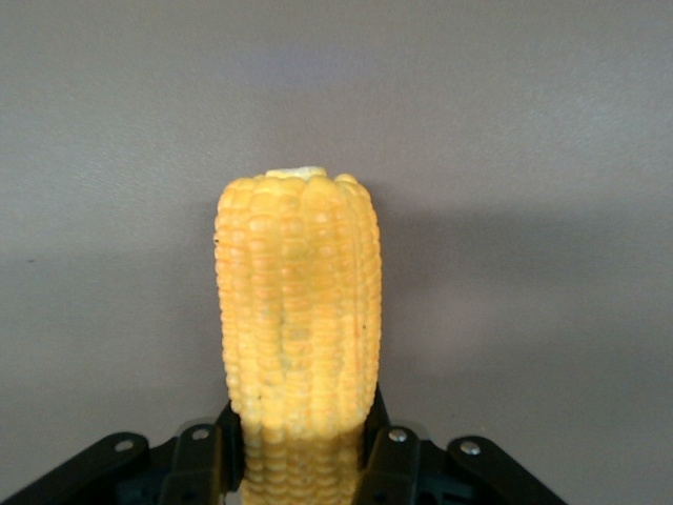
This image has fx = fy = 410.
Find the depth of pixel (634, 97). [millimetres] 149 millimetres
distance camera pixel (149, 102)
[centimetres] 15 centimetres
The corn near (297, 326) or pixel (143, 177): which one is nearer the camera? the corn near (297, 326)
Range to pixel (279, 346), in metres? 0.11 metres
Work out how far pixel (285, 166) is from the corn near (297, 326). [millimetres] 67 millimetres
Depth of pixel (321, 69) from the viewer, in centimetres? 15 centimetres
